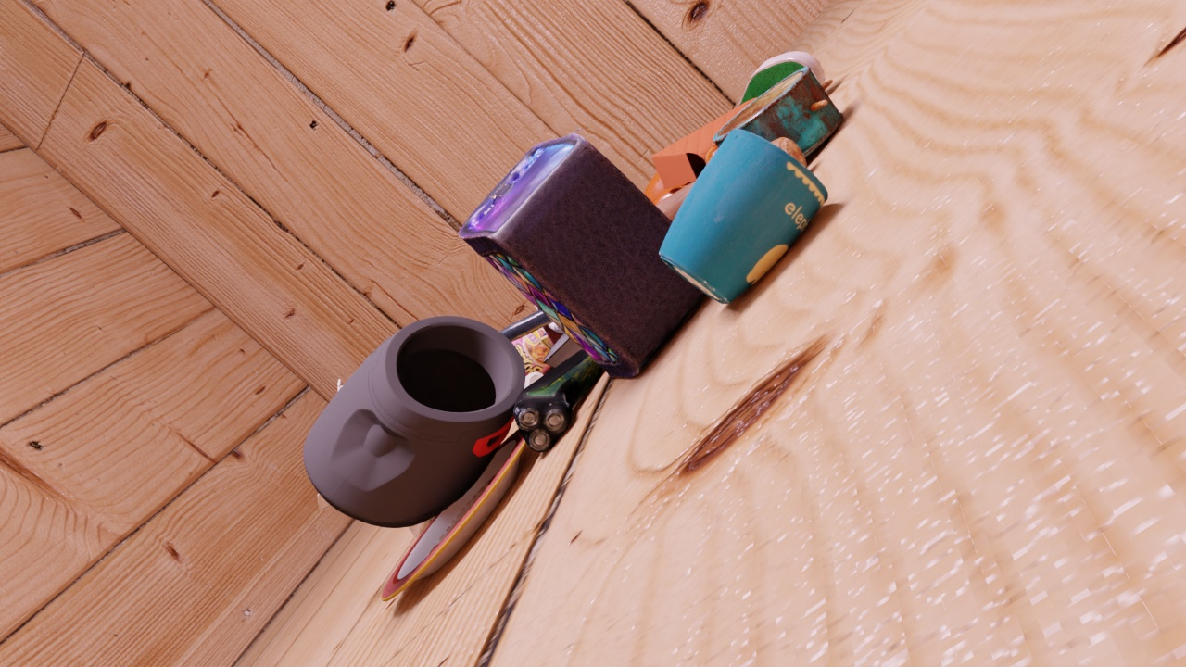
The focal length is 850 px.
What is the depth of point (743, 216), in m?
0.578
